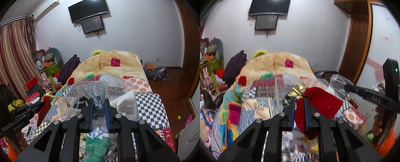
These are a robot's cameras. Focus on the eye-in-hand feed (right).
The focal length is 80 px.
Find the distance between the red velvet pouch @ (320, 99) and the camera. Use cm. 11.6cm from the camera.
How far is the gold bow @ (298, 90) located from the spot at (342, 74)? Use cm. Somewhere around 227.6cm.
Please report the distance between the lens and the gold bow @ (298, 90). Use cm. 14.7cm, roughly.
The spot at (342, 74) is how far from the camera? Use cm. Roughly 204.3cm from the viewpoint.
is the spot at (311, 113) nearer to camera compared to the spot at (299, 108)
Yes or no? Yes
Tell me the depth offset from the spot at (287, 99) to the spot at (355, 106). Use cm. 76.0cm more distance.
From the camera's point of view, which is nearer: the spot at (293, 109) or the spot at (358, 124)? The spot at (293, 109) is closer to the camera.
